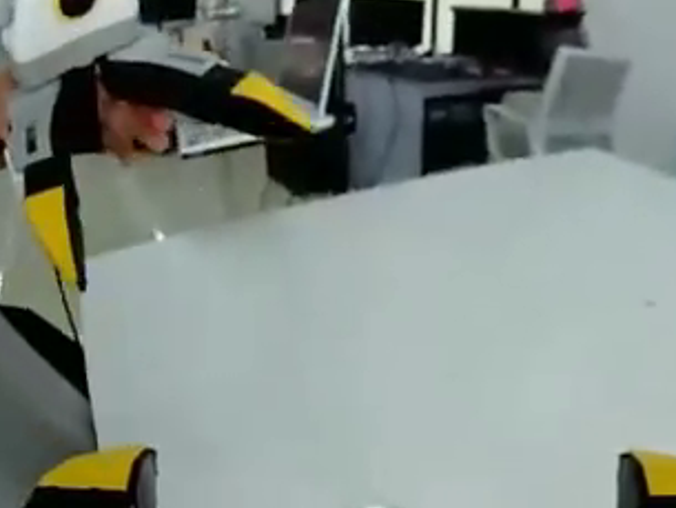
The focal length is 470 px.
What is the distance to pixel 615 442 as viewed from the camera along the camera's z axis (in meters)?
0.307

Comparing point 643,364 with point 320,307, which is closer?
point 643,364

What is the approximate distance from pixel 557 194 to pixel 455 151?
1566 millimetres

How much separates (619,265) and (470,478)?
1.348ft

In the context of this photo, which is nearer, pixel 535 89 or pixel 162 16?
pixel 535 89

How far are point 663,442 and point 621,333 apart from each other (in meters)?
0.155

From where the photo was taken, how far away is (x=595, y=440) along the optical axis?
314mm

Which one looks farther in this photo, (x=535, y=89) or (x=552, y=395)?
(x=535, y=89)

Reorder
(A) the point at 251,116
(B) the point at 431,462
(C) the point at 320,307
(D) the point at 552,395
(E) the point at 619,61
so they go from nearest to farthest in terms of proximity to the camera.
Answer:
1. (A) the point at 251,116
2. (B) the point at 431,462
3. (D) the point at 552,395
4. (C) the point at 320,307
5. (E) the point at 619,61

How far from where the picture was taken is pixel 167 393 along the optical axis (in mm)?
381

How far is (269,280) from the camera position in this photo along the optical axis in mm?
543

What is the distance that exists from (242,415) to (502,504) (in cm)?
21.0

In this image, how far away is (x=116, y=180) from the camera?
3.066 meters

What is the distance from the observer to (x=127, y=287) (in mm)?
526

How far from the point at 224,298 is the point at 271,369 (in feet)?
0.431

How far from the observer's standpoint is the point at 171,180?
9.861 ft

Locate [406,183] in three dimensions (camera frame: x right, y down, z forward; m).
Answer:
(0.121, -0.125, 0.816)

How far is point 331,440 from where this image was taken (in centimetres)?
33.9

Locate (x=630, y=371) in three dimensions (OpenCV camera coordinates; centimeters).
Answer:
(27.6, 11.7, 37.6)

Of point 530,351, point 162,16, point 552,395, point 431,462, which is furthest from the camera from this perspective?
point 162,16

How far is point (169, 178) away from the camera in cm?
306.9

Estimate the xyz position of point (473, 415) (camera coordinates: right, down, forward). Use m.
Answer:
(0.107, 0.133, 0.353)

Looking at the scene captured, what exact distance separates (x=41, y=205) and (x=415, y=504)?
28.4 cm
